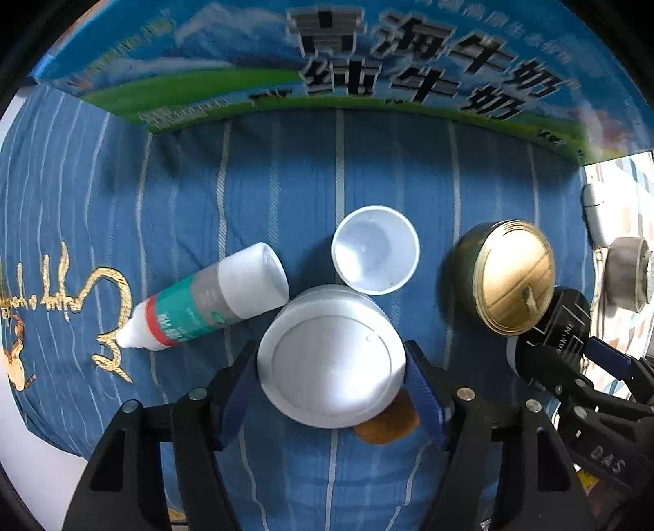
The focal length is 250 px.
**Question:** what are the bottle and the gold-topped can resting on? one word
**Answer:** cloth

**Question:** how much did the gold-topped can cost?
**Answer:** Can't tell the price from the photo.

**Question:** How far into the scene is the white round jar at pixel (331, 358), counting from the camera? Reply in plain English.
**Answer:** Depth: 0.093 meters.

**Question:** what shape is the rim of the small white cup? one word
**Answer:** round

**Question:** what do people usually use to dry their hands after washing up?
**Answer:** a towel

**Question:** What's the spatial distance between the white round jar at pixel (331, 358) and the blue striped cloth at pixel (285, 171)? Reply in plain English.
**Answer:** Best guess: 0.117 meters.

